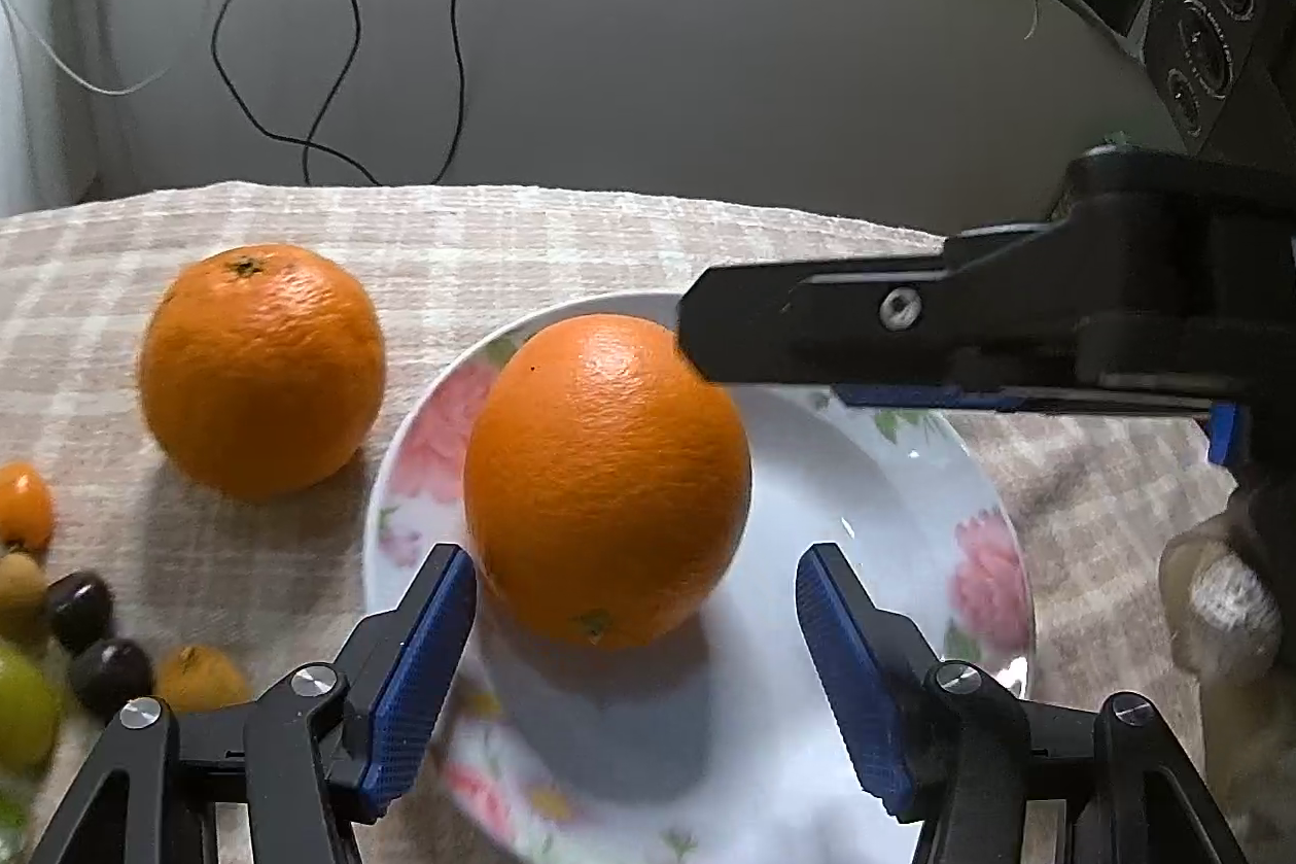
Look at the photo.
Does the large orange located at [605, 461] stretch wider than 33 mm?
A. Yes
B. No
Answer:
A. Yes
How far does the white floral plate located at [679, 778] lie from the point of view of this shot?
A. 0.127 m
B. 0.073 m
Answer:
A. 0.127 m
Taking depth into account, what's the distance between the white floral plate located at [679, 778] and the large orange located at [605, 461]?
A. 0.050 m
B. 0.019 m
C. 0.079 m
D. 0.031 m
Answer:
C. 0.079 m
